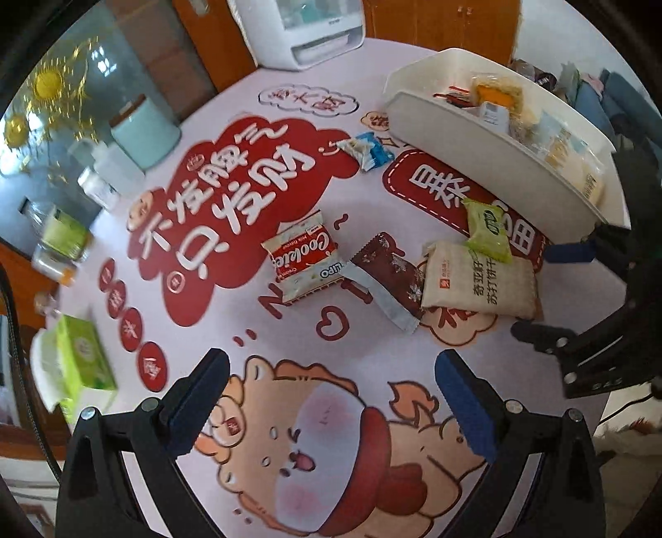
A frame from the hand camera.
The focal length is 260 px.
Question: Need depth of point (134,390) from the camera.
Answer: 224 mm

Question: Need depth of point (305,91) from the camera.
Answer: 369 mm

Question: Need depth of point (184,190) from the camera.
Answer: 321 mm

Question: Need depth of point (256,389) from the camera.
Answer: 210 mm

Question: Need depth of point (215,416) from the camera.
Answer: 204 mm

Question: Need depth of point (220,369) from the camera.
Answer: 97 mm

